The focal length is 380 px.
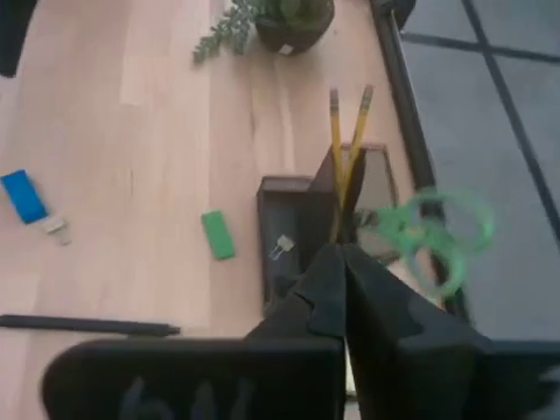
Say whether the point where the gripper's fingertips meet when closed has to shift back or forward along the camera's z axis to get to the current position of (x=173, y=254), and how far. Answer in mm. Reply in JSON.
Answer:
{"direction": "forward", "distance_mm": 251}

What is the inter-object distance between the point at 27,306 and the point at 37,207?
3.36 inches

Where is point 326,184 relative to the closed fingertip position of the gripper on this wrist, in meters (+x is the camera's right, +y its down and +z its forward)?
(0.025, -0.042, 0.241)

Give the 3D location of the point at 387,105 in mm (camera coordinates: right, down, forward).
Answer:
(141, -136, 489)

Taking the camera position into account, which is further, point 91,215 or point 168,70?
point 168,70

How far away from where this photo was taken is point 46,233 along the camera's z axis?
0.345 metres

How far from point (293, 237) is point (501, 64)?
6.759 ft

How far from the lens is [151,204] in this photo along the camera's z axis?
1.229ft

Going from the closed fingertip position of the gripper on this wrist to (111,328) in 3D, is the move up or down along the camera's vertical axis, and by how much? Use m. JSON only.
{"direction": "down", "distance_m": 0.079}

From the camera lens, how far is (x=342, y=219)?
0.338 m

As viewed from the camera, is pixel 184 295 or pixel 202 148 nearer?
pixel 184 295

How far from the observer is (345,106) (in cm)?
47.4

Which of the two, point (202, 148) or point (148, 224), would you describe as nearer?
point (148, 224)

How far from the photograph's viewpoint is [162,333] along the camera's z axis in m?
0.327

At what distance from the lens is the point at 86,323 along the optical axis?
320 mm

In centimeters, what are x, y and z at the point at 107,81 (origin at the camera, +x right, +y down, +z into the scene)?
(-18.4, -13.8, 42.0)

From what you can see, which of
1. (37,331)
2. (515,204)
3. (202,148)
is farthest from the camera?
(515,204)

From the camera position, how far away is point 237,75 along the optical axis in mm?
460

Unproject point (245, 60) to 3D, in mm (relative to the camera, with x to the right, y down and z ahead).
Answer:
(-42, -184, 472)

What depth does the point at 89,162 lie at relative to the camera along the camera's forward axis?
379 millimetres

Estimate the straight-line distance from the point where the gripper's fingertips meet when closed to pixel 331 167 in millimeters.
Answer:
234

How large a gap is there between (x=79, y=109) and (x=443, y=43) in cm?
195.5

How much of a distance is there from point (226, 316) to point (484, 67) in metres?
2.054

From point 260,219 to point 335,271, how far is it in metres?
0.299

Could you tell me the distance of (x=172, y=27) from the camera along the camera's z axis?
46.8cm

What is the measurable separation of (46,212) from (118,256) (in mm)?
74

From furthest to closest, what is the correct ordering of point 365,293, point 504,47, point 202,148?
point 504,47 > point 202,148 > point 365,293
